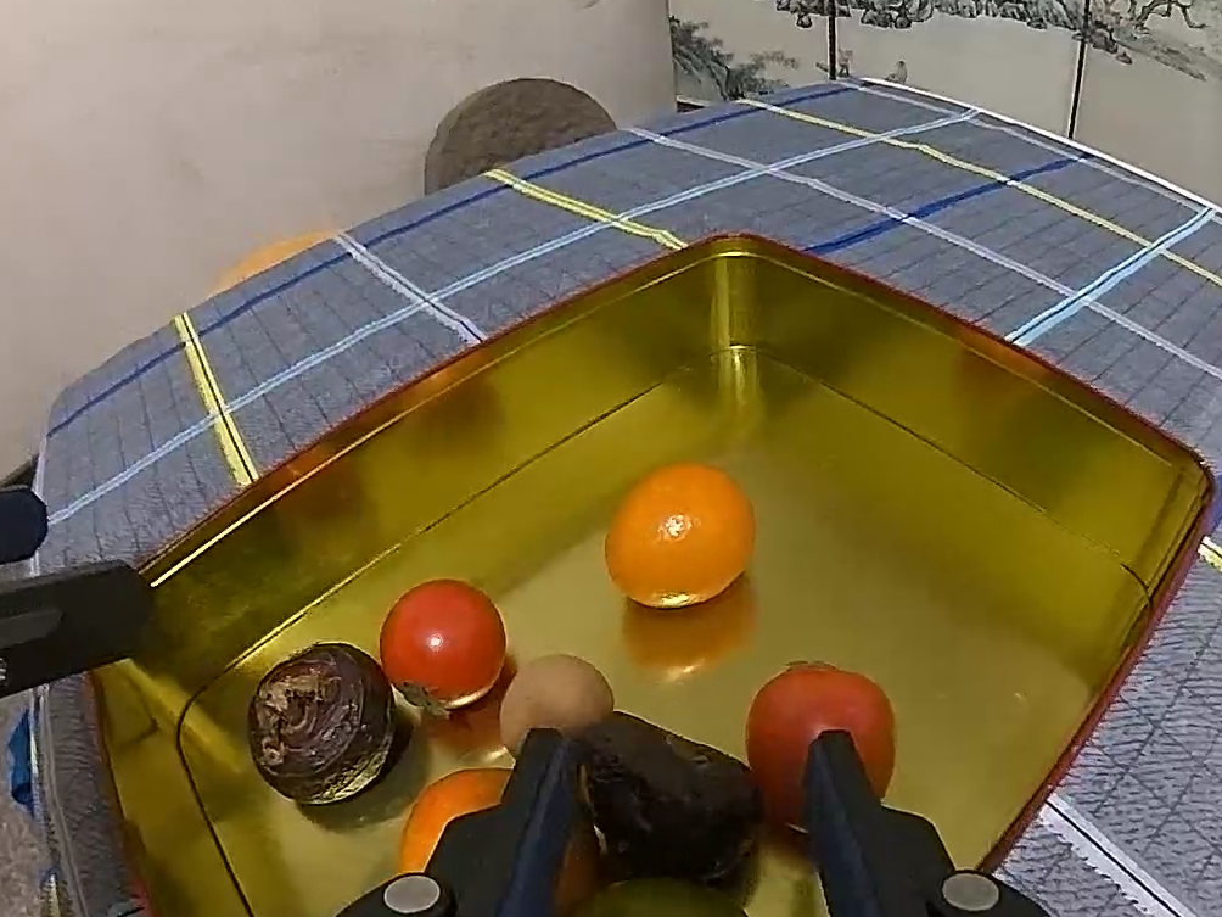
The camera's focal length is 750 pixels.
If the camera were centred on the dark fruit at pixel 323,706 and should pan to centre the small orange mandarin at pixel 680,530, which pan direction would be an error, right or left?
Left.

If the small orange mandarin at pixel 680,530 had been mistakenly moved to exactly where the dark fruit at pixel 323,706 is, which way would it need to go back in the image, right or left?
Right.

